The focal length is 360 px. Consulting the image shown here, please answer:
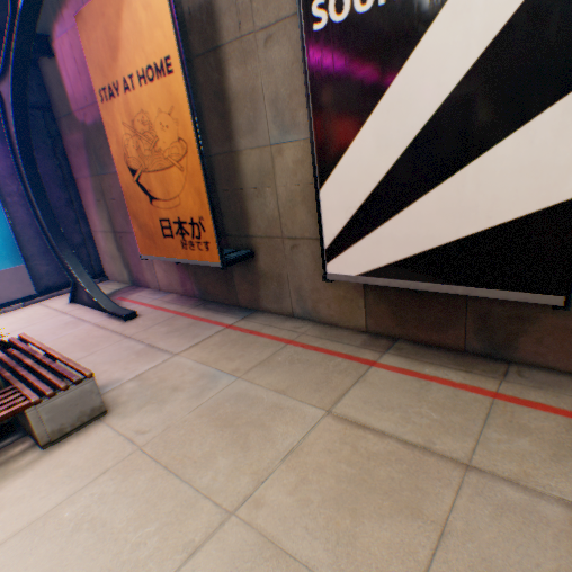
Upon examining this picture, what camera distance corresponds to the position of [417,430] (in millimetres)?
3608

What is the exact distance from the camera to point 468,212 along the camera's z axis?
3.50 meters

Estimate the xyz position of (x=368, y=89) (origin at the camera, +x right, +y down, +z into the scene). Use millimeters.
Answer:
(854, -2009, 3744)

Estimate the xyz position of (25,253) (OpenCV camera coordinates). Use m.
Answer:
(-6.88, -0.83, 9.78)

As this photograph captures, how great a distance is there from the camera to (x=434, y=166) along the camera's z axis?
11.7 ft

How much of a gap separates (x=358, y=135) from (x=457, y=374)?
3091mm

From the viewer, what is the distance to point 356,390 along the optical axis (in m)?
4.39

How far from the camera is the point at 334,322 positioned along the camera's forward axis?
6166 millimetres

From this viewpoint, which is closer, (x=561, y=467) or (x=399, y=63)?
(x=561, y=467)

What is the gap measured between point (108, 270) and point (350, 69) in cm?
977

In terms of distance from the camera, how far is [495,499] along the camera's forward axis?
2785 millimetres

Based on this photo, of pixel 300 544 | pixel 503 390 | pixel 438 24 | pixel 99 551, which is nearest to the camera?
pixel 300 544

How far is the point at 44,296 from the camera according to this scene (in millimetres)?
10086

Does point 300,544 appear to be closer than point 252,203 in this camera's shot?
Yes

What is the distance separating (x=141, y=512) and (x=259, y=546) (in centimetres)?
116

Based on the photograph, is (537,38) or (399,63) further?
(399,63)

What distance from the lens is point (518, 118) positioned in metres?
3.03

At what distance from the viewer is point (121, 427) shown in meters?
4.33

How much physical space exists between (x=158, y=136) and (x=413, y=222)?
14.9ft

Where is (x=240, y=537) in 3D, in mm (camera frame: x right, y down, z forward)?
(-358, 1994, 2794)

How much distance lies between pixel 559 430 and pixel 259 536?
295cm

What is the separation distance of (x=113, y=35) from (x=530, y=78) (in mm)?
6161

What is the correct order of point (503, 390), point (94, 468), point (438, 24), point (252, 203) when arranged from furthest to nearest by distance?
point (252, 203)
point (503, 390)
point (94, 468)
point (438, 24)
